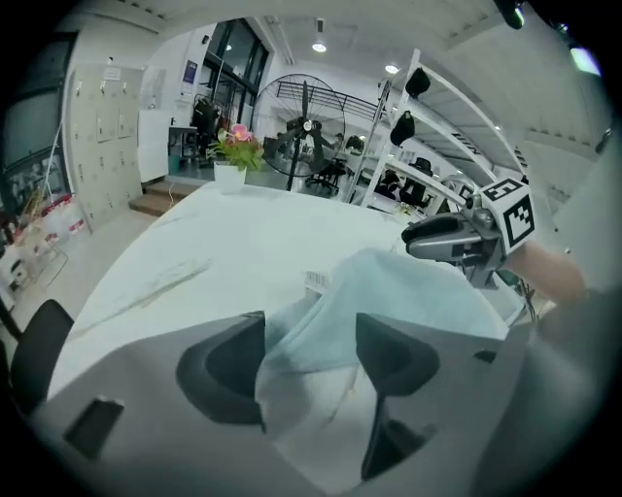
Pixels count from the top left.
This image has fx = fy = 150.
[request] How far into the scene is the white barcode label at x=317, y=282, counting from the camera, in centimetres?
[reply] 16.6 centimetres
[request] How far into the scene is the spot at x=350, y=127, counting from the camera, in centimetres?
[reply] 499.4 centimetres
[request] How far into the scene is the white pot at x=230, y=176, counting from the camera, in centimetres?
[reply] 28.2 centimetres
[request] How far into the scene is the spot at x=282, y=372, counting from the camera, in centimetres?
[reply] 8.4 centimetres
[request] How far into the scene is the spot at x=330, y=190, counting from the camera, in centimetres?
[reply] 246.4 centimetres
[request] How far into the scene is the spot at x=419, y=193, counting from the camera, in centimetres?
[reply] 209.3 centimetres
